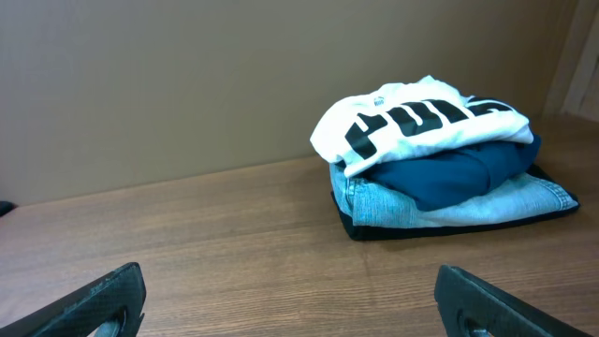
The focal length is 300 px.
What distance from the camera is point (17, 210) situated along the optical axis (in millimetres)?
650

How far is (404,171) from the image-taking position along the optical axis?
33.1cm

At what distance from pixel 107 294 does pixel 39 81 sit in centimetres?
64.4

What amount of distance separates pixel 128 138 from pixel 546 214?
0.68 meters

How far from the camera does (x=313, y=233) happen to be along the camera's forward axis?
408mm

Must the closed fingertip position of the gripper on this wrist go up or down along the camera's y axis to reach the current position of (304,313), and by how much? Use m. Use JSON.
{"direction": "down", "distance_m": 0.109}

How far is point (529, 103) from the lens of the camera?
0.60 m

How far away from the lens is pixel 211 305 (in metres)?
0.33

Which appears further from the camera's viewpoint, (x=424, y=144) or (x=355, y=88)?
(x=355, y=88)

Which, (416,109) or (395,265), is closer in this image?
(395,265)

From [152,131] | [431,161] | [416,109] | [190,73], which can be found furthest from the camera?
[152,131]

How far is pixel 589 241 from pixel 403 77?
367 millimetres

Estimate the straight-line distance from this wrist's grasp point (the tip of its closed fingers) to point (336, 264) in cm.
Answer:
27.0

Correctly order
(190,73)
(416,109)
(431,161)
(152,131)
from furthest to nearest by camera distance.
(152,131) → (190,73) → (416,109) → (431,161)

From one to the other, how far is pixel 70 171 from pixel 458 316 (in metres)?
0.75

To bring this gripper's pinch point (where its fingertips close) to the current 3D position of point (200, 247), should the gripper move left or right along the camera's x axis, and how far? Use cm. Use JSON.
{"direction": "left", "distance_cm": 13.4}

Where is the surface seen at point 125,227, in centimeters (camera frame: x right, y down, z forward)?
(-28.7, 10.0, 50.6)

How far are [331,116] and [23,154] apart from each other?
2.051ft

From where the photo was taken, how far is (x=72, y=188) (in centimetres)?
64.8

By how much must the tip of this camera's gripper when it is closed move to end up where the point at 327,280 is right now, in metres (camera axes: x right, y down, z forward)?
(0.033, 0.088, 0.236)

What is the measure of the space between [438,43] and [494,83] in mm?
148

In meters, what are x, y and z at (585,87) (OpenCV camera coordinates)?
(0.543, -0.150, 0.567)

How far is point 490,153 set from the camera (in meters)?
0.33

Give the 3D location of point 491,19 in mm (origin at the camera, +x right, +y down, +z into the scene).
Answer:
(341, -259, 525)

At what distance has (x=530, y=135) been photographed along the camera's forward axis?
33.4cm

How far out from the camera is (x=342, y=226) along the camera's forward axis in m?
0.41

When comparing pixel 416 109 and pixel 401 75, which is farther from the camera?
pixel 401 75
